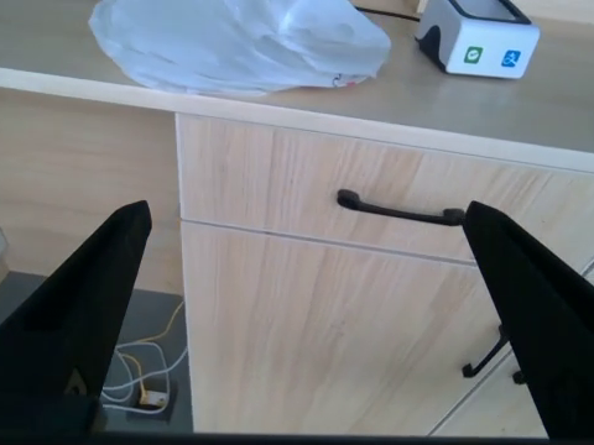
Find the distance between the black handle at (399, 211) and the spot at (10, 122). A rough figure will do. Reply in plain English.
Roughly 1025 millimetres in a straight line.
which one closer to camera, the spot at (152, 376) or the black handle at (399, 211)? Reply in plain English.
the black handle at (399, 211)
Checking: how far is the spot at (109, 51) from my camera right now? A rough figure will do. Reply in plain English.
Its depth is about 376 millimetres.
